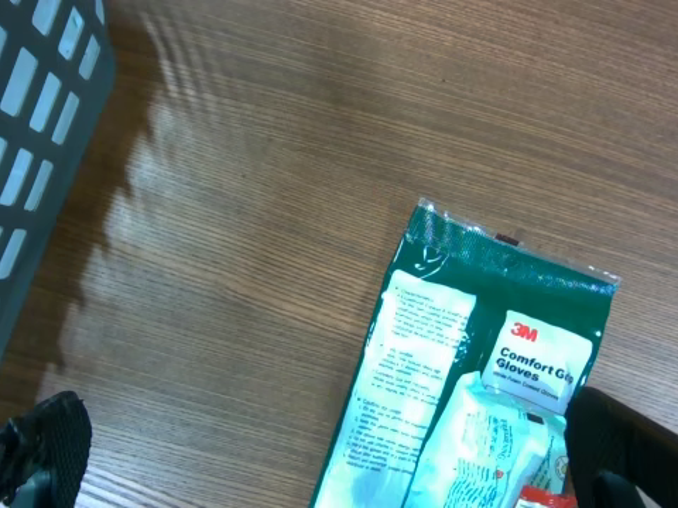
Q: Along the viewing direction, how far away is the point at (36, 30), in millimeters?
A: The camera is 180 millimeters from the point at (36, 30).
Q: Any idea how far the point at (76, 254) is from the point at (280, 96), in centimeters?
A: The distance is about 15.8 centimeters.
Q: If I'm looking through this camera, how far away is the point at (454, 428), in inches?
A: I'd say 9.6 inches.
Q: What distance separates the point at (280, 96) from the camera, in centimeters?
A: I'd estimate 28.7 centimeters.
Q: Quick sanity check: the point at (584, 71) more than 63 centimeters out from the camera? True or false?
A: False
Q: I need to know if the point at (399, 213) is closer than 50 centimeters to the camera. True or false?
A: True
